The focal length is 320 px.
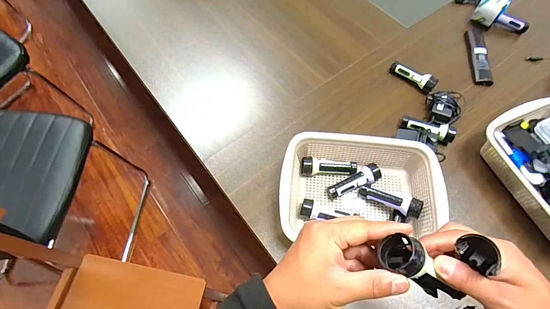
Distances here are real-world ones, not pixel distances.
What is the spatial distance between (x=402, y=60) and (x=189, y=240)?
3.138ft

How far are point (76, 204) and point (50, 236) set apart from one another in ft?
1.522

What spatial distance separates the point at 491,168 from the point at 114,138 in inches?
54.59

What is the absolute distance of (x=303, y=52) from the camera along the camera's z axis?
75.9cm

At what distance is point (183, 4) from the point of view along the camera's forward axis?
2.718 feet

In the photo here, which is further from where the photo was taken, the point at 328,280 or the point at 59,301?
the point at 59,301

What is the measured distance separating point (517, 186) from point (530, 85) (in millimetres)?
302

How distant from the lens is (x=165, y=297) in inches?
34.41

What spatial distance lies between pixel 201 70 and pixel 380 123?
0.417m

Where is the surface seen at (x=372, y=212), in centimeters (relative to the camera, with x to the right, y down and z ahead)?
(17.9, 10.6, 59.1)

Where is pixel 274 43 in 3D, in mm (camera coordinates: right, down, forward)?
(-1, -267, 772)

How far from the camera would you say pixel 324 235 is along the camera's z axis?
0.911 feet

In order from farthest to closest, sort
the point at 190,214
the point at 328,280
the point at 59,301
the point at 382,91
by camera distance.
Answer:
1. the point at 190,214
2. the point at 59,301
3. the point at 382,91
4. the point at 328,280

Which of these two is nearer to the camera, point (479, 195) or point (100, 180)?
point (479, 195)

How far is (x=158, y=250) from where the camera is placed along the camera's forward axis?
3.956ft

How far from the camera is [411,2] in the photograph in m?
0.840

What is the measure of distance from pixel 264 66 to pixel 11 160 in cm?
80.2

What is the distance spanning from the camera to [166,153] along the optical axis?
55.51 inches

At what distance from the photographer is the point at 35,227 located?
0.846 meters

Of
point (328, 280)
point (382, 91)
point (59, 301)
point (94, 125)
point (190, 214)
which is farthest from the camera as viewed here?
point (94, 125)

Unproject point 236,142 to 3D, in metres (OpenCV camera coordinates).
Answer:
(-0.078, -0.025, 0.653)

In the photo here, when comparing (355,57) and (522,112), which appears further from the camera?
(355,57)

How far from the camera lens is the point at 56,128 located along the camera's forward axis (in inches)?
38.38
